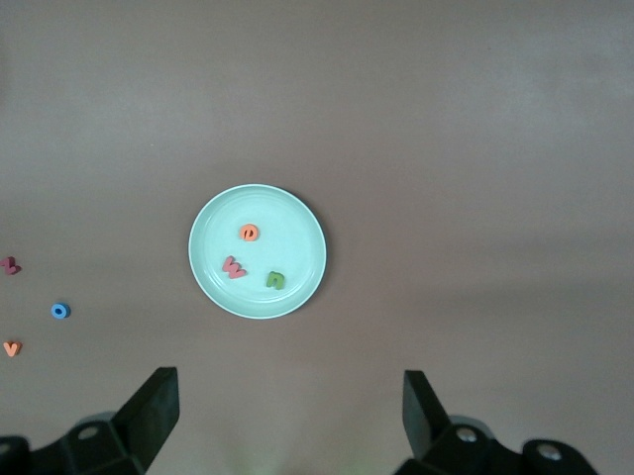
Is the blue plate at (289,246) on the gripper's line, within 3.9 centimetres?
Yes
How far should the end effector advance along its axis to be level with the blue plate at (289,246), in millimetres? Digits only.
399
